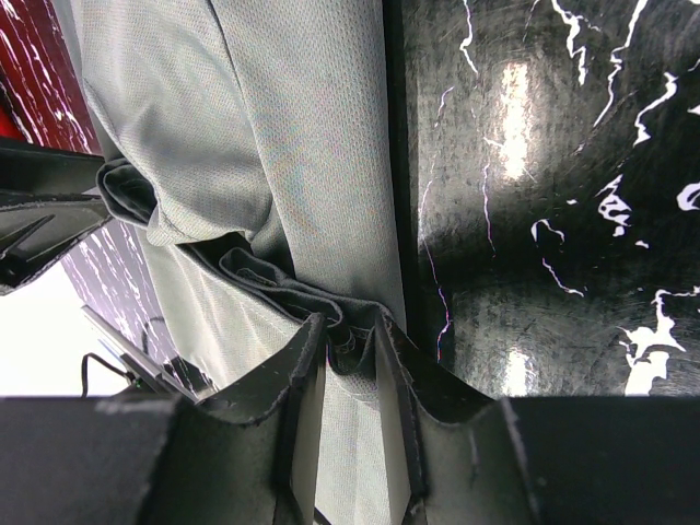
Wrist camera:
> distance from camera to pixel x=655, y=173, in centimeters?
8.8 centimeters
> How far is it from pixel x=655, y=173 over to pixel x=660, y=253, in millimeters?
18 millimeters
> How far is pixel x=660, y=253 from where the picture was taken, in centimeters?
9.4 centimeters
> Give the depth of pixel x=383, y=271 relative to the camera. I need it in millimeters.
148 millimeters
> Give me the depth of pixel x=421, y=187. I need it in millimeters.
131 millimeters
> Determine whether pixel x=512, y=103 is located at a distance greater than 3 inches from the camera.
yes
